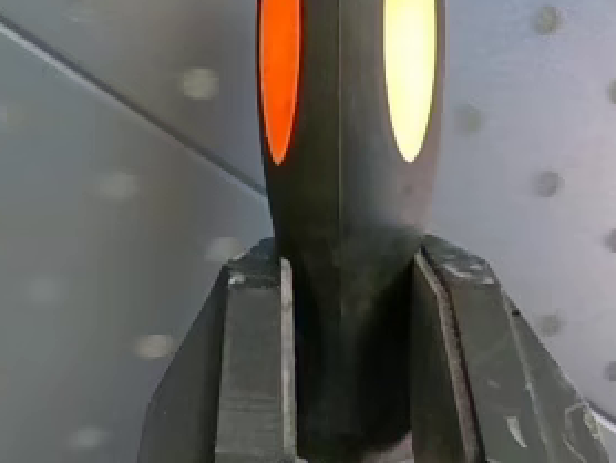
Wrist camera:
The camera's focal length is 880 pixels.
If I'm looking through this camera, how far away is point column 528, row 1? 16.9 cm.
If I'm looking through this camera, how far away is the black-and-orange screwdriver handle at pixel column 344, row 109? 10.8 cm.
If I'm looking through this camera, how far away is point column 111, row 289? 16.7 cm.
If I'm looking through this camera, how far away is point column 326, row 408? 11.7 cm.
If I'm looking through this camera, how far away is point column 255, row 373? 9.2 cm.
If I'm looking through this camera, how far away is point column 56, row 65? 15.0 cm.
